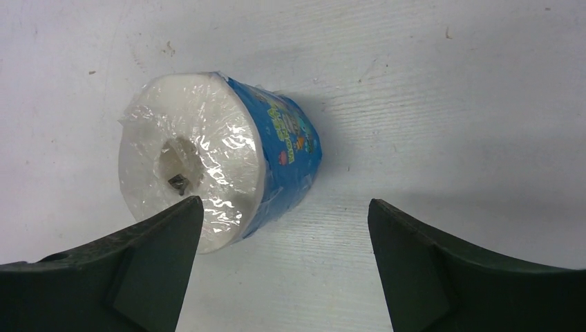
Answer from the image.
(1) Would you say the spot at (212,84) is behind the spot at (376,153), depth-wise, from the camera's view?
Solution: No.
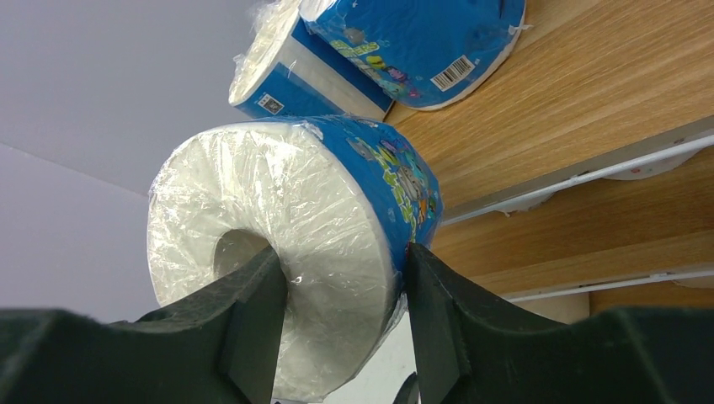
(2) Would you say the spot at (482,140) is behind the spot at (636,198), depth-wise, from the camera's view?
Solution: No.
